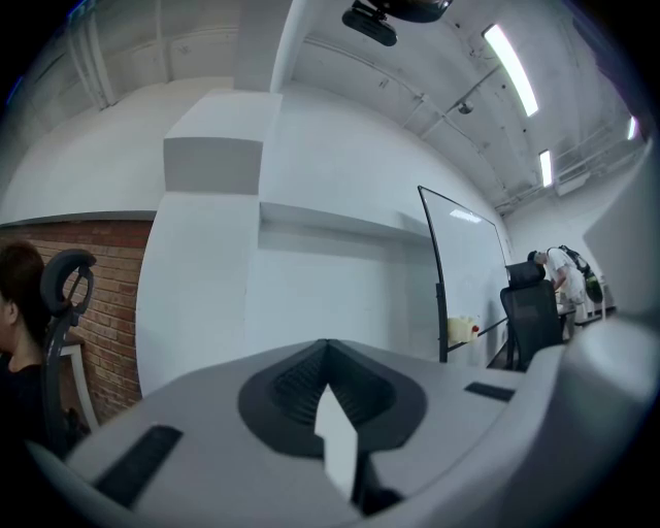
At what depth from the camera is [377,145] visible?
1051 mm

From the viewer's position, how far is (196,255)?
418 mm

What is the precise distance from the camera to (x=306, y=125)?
32.10 inches

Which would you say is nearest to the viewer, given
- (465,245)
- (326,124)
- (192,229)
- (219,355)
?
(219,355)

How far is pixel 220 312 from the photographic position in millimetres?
408

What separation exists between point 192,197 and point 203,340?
1.679ft

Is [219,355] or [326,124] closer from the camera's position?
[219,355]

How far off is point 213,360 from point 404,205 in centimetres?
122.4

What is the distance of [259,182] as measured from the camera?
0.520 m

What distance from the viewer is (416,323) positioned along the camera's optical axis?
3.032 feet

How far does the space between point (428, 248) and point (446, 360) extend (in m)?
0.865

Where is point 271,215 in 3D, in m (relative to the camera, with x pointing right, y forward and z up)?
(-0.271, 0.674, 0.226)

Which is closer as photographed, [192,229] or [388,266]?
[192,229]

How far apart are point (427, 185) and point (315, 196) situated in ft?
3.803

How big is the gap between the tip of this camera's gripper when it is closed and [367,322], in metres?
0.756

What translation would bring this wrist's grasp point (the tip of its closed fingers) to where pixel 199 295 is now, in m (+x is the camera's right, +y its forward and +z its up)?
(-0.416, 0.286, -0.045)

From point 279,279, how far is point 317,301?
0.201 meters

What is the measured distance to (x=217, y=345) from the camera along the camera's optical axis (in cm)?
38.0

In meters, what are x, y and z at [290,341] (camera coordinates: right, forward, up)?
(-0.178, 0.634, -0.345)

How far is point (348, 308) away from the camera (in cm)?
77.2

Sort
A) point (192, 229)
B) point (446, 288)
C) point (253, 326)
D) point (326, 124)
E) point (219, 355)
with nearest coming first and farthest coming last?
point (219, 355) → point (192, 229) → point (253, 326) → point (446, 288) → point (326, 124)

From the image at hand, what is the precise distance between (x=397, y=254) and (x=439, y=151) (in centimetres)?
217.4

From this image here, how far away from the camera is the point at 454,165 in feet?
6.366

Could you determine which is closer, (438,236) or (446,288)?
(446,288)

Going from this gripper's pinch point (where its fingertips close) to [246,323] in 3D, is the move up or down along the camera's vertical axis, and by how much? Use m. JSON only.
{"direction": "down", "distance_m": 0.133}

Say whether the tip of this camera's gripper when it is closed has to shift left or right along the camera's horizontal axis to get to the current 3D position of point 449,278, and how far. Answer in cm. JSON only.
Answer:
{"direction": "right", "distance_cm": 59.5}

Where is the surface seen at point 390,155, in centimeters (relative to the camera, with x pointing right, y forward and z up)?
(49.2, 108.1, 89.7)
